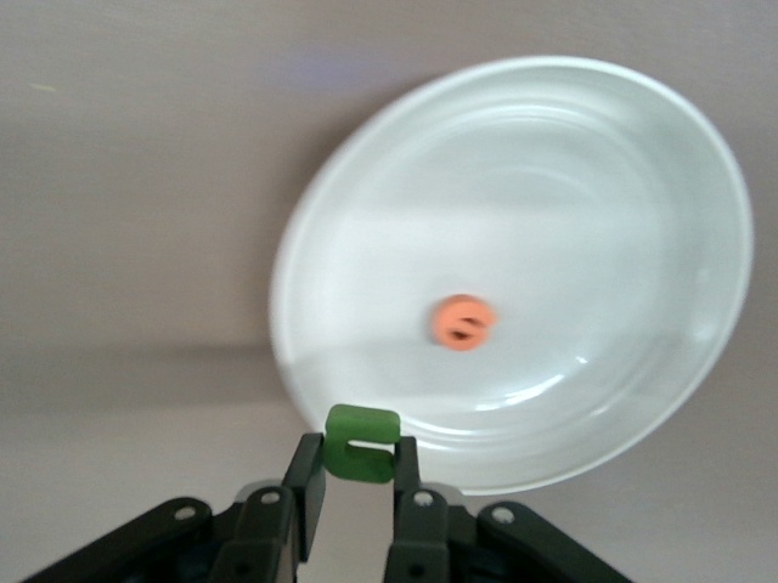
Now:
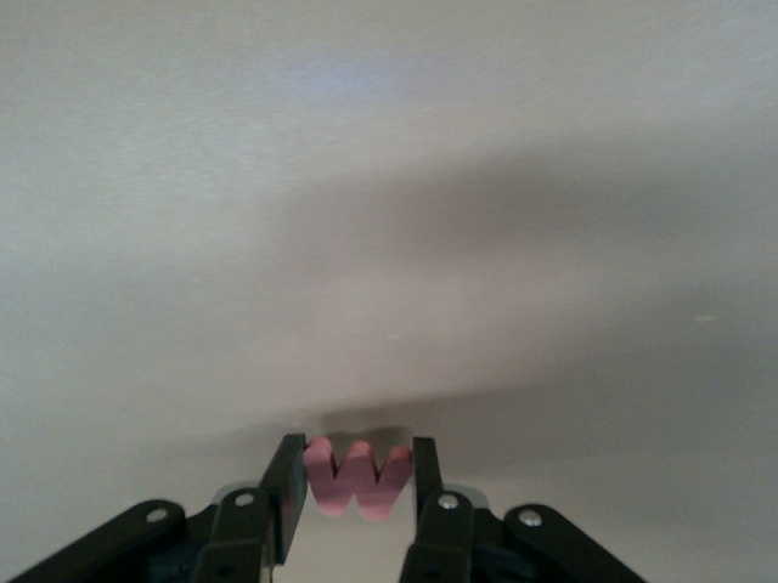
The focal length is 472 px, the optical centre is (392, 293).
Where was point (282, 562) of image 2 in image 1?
on the gripper
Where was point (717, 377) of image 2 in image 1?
[73, 155]
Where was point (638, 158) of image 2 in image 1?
out of view
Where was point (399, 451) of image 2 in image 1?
moved
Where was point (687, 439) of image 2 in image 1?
[59, 213]
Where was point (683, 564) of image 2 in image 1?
[83, 332]
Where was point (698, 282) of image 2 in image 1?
[31, 51]
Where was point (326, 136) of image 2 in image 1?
out of view
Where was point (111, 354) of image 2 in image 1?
out of view
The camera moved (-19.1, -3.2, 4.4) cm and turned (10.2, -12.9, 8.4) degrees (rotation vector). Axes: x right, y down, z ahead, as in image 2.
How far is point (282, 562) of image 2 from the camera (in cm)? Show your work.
Same point in image 1: it moves with the camera, so can't triangulate
Depth by eye ≈ 12.8 cm
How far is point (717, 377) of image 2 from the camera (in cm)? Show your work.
Same point in image 1: (73, 155)
Lens distortion: small
With the camera's turn undone = (73, 155) rotated by (-10.2, 12.9, -8.4) degrees = (207, 287)
Shift in x = 207 - 717 = -510 px
Pixels from centre = 207 - 392 = -185 px
Depth = (focal length × move right - pixels from centre × move ahead) / shift = (472 × (-19.1) - (-185) × 4.4) / (-510) = (-9015.2 - (-814)) / (-510) = -8201.2 / (-510) = 16.1 cm
